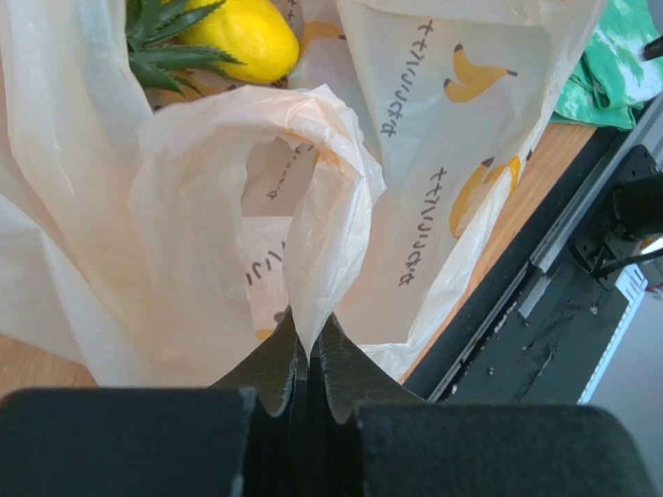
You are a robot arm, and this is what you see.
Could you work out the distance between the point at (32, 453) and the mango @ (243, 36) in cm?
31.5 cm.
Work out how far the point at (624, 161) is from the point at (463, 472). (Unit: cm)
61.4 cm.
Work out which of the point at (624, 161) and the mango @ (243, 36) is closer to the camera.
The mango @ (243, 36).
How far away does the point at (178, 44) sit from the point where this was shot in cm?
29.9 cm.
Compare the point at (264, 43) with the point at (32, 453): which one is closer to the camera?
The point at (32, 453).
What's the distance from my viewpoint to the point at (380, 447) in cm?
3.3 cm.
